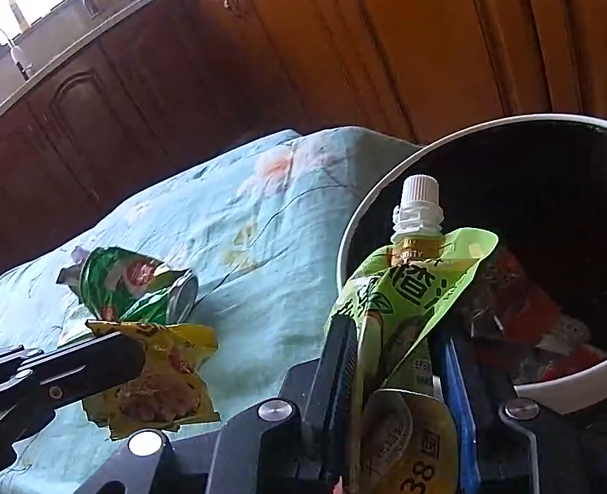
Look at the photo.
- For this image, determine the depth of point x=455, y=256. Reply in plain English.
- Its depth is about 11.8 cm.
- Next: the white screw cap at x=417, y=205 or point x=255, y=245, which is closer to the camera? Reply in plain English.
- That would be the white screw cap at x=417, y=205.
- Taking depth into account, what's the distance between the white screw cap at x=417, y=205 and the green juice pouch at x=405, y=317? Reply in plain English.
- The distance is about 3.8 cm.
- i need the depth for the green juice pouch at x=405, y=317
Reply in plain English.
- 11.4 cm from the camera.
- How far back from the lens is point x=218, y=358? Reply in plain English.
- Estimated at 26.0 cm.
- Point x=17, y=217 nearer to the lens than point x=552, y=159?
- No
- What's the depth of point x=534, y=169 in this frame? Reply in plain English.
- It's about 25.8 cm away.
